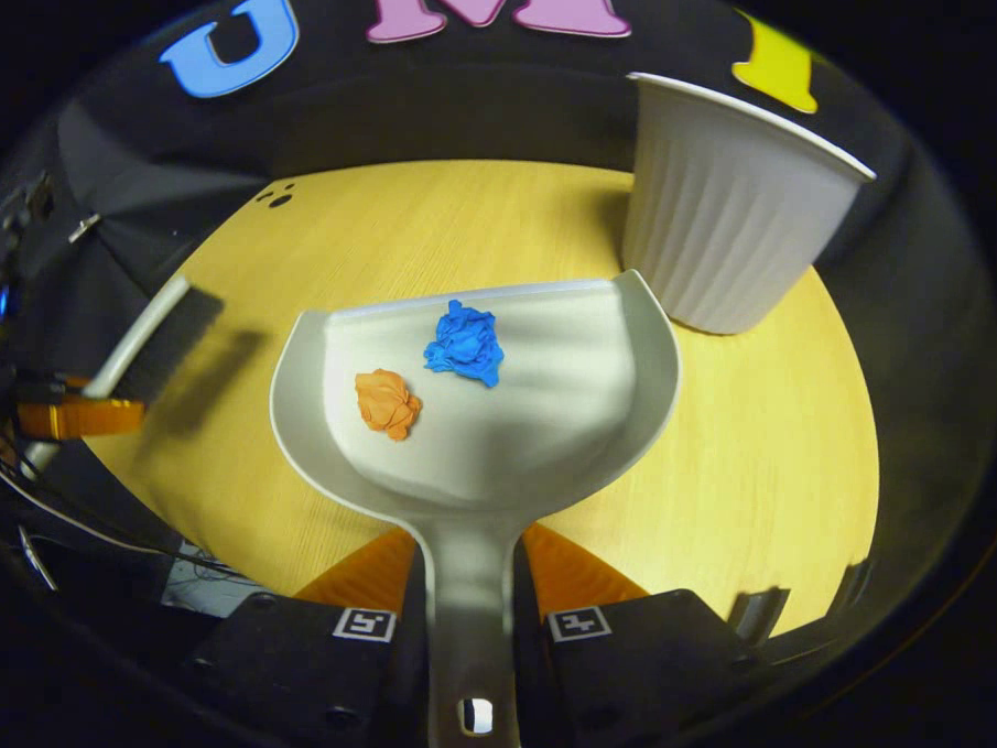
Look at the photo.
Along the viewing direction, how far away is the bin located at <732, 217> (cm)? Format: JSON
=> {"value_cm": 14.9}
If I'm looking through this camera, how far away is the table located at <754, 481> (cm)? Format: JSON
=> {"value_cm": 16.4}
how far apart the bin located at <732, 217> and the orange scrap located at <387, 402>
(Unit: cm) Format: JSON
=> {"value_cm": 23.5}
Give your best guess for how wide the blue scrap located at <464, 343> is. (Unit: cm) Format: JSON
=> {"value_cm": 3.7}
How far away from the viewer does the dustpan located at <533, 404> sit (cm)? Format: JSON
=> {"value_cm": 16.8}
